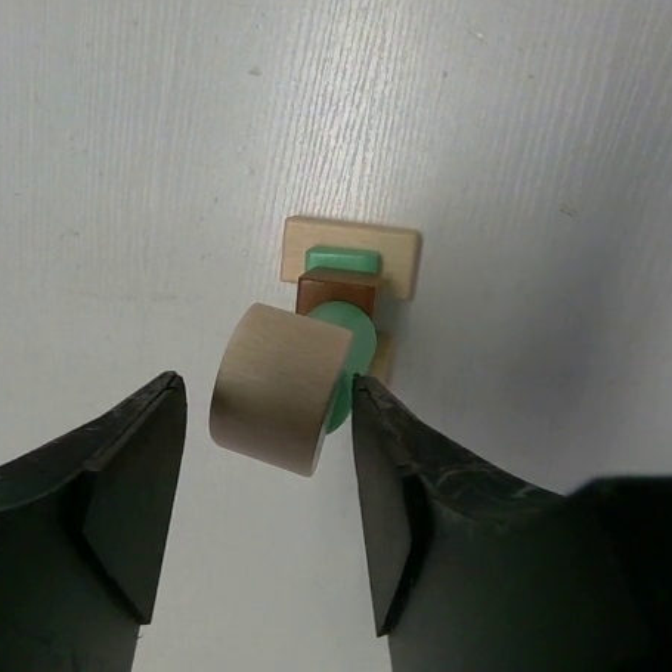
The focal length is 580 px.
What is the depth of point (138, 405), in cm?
11.8
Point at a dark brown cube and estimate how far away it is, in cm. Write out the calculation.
Location: (319, 284)
Opposite edges: (299, 290), (376, 294)
Size in the image = sqrt((376 - 299)**2 + (294 - 290)**2) = 77 px
Actual size ~ 3.0 cm
Depth = focal length * actual size / size in the image = 580 * 3.0 / 77 = 22.6 cm
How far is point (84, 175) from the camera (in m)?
0.300
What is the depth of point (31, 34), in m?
0.290
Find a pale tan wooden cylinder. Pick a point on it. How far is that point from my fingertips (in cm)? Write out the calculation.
Where the fingertips would meet: pixel (266, 388), depth ~ 14.9 cm
Pale tan wooden cylinder: pixel (284, 361), depth ~ 14.0 cm
Ahead = object depth - fingertip depth = 14.0 - 14.9 = -0.9 cm
Right of the fingertips ~ 0.5 cm
Down from the fingertips ~ -0.8 cm
Straight-line distance = sqrt(ahead**2 + right**2 + down**2) = sqrt((-0.9)**2 + 0.5**2 + (-0.8)**2) = 1.3 cm
